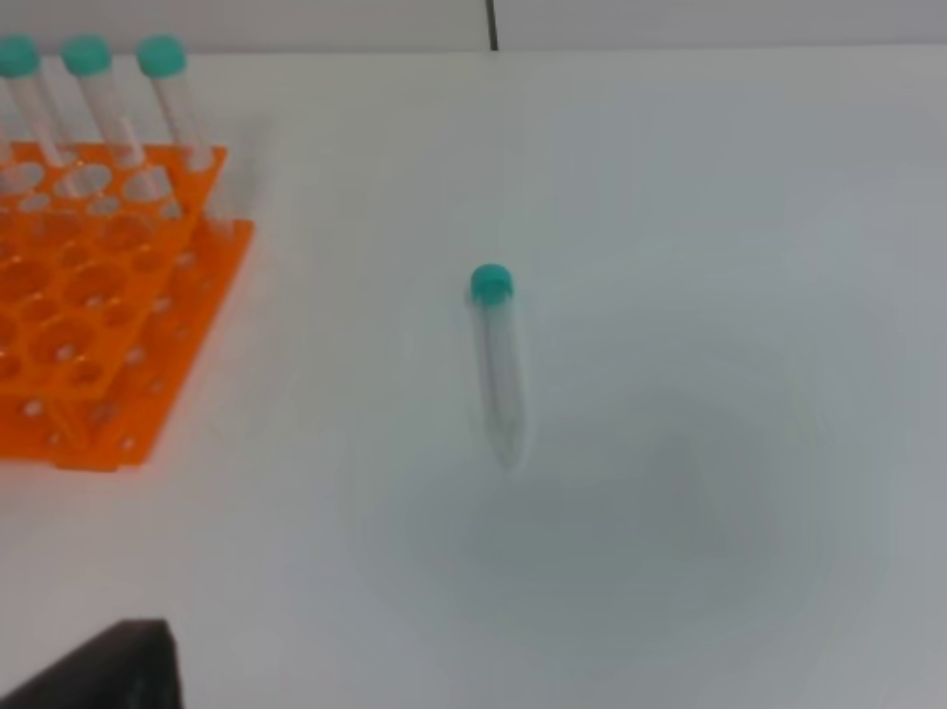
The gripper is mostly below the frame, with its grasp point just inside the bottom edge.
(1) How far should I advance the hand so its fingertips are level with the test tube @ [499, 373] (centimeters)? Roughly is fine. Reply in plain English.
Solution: Depth-wise, along the approach, the test tube @ [499, 373] lies in front of the fingers by 37 cm.
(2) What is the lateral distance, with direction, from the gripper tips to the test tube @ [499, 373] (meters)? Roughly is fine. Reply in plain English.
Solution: The lateral shift required before the jaws line up with the test tube @ [499, 373] is 0.02 m to the left.
